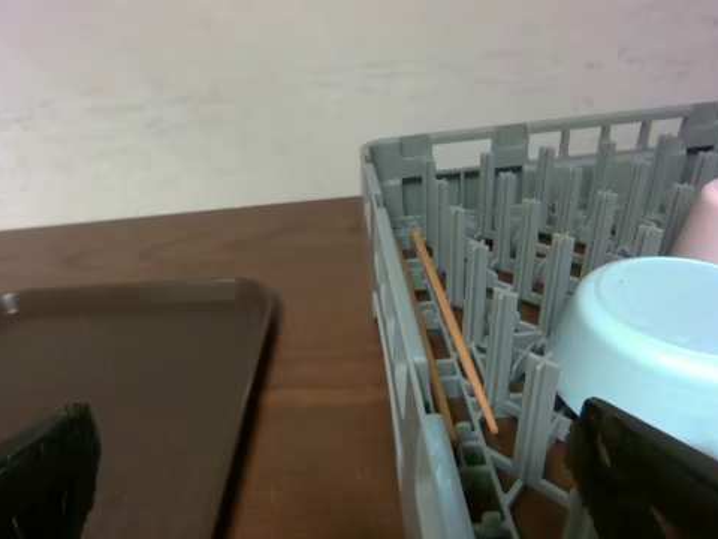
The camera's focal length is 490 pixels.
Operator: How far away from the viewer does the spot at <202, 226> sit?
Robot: Approximately 58 cm
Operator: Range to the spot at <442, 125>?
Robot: Approximately 57 cm
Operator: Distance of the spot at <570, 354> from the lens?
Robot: Approximately 25 cm
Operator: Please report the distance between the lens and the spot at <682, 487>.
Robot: Approximately 7 cm
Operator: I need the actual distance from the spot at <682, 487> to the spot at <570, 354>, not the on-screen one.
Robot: Approximately 19 cm
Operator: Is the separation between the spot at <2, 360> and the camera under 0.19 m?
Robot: No
